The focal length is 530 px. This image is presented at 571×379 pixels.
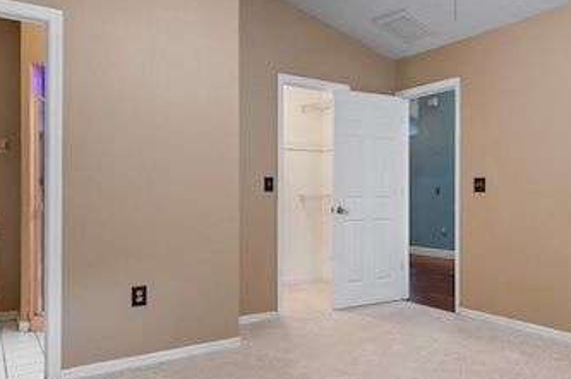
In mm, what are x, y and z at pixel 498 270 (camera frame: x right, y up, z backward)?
(1699, -646, -3980)

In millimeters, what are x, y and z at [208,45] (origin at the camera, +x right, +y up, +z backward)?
(-460, 916, -3525)

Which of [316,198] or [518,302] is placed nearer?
[518,302]

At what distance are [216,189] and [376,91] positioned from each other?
215cm

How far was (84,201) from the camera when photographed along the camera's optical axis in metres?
3.22

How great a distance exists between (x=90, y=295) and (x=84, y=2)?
5.37 ft

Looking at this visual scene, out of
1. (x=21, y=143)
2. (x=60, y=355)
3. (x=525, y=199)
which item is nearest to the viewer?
(x=60, y=355)

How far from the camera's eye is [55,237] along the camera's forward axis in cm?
316

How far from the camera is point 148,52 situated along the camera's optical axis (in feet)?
11.0

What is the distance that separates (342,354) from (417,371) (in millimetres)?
563

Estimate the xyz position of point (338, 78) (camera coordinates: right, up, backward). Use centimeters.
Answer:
(50, 102, -481)

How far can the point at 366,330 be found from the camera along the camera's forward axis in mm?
3922

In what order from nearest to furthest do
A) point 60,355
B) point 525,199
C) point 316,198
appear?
point 60,355
point 525,199
point 316,198

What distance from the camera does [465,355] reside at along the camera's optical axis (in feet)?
10.5

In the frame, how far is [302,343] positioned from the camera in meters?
3.65

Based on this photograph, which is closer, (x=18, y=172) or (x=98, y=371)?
(x=98, y=371)

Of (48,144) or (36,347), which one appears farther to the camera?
(36,347)

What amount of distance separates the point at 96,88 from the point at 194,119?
557mm

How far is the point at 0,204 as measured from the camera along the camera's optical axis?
4.75 metres

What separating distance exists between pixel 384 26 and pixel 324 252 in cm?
279

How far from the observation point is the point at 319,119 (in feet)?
21.0

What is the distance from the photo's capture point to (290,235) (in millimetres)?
6120

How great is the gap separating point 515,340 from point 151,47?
3.05 meters
